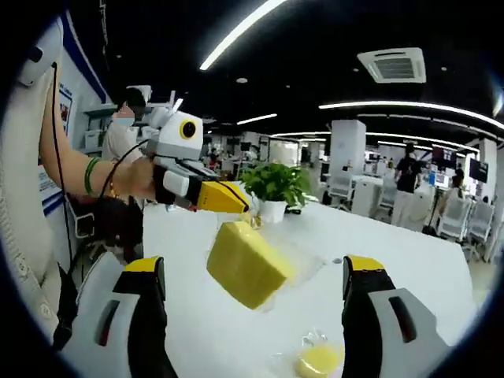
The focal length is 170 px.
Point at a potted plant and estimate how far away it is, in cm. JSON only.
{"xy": [279, 185], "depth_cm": 80.8}
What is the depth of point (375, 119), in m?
4.14
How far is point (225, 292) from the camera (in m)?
0.39
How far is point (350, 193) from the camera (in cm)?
286.4
